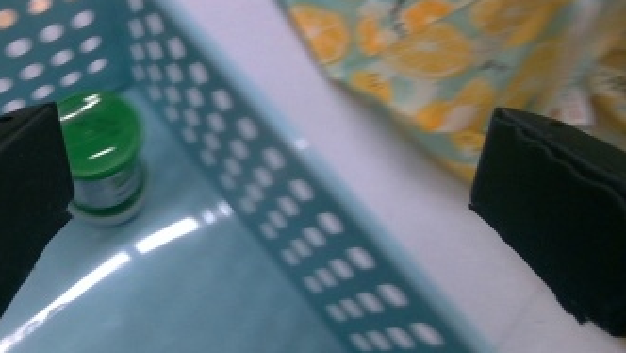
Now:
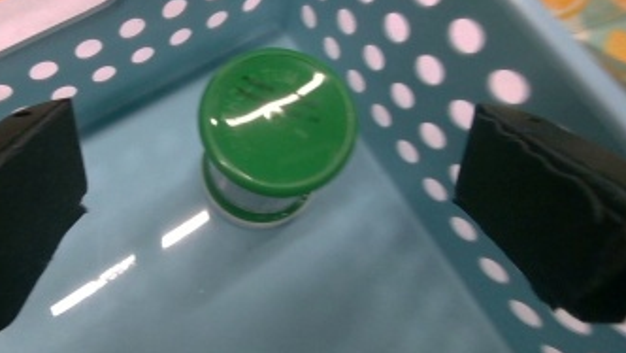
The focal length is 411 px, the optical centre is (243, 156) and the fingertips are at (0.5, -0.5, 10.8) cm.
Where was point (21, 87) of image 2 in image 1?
out of view
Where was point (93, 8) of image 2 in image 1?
out of view
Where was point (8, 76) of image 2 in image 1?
out of view
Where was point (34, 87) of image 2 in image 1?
out of view
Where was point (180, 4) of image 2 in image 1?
[35, 69]
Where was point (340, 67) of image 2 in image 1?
[160, 105]
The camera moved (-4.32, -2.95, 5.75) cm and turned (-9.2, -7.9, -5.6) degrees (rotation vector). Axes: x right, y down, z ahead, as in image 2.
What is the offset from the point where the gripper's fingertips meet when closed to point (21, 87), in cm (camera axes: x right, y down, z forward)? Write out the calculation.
Match in image 1: out of view, so can't triangulate
Depth by eye ~ 12.5 cm
Right of the camera = (x - centre x) * depth / focal length = (21 - 243) * 12.5 / 411 = -6.8 cm
Down from the camera = (y - centre y) * depth / focal length = (87 - 156) * 12.5 / 411 = -2.1 cm
Offset = (right, down, depth) - fingertips = (-6.8, -2.1, 12.5) - (0.5, -0.5, 10.8) = (-7.3, -1.6, 1.7) cm
If I closed now, would that point be between the fingertips? no
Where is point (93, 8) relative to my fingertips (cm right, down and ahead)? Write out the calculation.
Match in image 1: out of view, so can't triangulate
Depth by eye ~ 11.7 cm
Right of the camera = (x - centre x) * depth / focal length = (93 - 243) * 11.7 / 411 = -4.3 cm
Down from the camera = (y - centre y) * depth / focal length = (8 - 156) * 11.7 / 411 = -4.2 cm
Offset = (right, down, depth) - fingertips = (-4.3, -4.2, 11.7) - (0.5, -0.5, 10.8) = (-4.8, -3.7, 0.9) cm
If I closed now, would that point be between the fingertips? no
